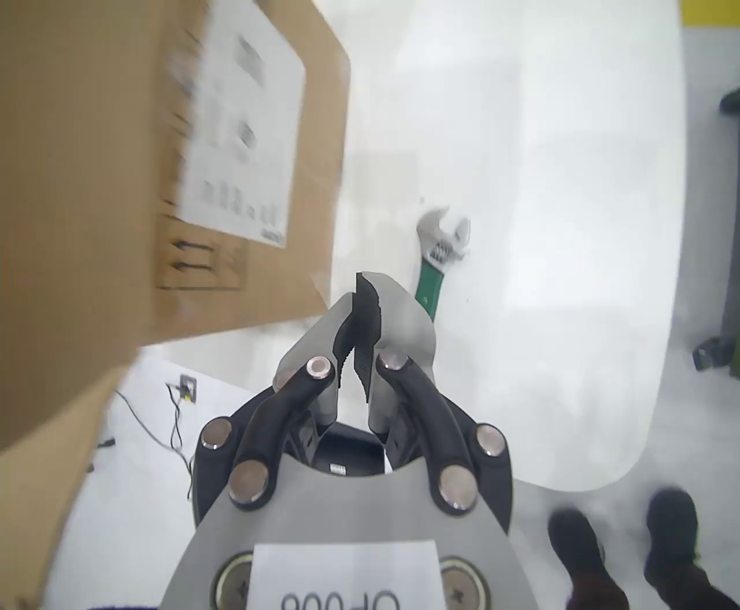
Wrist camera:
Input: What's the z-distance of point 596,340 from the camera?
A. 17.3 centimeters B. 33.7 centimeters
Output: A
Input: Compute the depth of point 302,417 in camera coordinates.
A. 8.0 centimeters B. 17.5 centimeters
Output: A
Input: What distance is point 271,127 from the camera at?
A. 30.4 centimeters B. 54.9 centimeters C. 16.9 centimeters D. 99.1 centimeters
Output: C
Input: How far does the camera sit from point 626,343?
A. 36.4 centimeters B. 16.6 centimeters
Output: B
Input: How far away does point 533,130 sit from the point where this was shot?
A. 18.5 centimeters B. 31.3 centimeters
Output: A
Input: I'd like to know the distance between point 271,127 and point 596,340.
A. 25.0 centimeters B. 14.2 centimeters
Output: A
